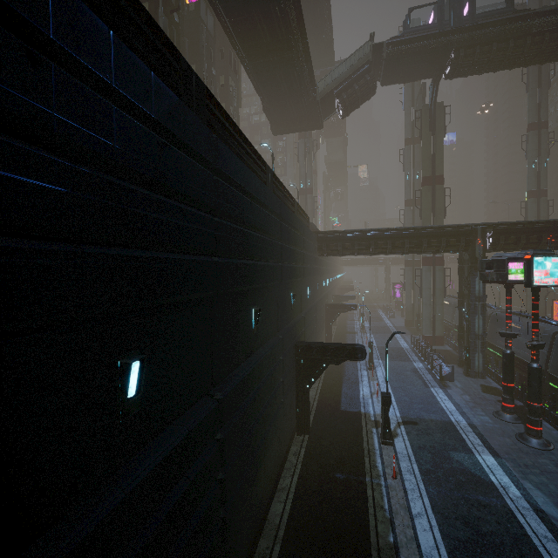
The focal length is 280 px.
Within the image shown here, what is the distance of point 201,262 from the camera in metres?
5.62

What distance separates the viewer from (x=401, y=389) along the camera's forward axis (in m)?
20.5

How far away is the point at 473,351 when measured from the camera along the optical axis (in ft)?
72.8

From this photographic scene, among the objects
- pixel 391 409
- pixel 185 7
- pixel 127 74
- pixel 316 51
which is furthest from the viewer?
pixel 316 51

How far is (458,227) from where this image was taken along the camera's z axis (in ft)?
73.7

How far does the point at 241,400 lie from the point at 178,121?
21.8 feet

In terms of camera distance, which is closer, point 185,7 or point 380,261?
point 185,7

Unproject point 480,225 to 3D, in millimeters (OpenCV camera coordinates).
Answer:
(15723, -4177, 21734)

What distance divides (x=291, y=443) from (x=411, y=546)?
21.3 ft

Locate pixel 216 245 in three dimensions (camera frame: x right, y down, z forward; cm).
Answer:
(-143, -77, 639)

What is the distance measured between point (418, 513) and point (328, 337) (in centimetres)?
2237

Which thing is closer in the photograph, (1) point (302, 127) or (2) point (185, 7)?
(2) point (185, 7)

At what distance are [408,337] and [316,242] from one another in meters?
20.2

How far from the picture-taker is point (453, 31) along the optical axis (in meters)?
25.0

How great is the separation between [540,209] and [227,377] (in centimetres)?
4885

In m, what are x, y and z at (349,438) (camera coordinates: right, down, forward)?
(3.66, 8.33, 14.53)

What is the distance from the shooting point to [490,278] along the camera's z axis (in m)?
16.4

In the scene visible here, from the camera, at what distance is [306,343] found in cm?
1462

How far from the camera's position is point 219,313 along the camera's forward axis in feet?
22.4

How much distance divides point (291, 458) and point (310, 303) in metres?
11.4

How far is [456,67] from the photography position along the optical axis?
2662 centimetres

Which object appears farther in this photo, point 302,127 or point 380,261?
point 380,261

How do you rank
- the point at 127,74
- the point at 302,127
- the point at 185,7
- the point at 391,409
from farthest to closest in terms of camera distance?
the point at 302,127, the point at 185,7, the point at 391,409, the point at 127,74
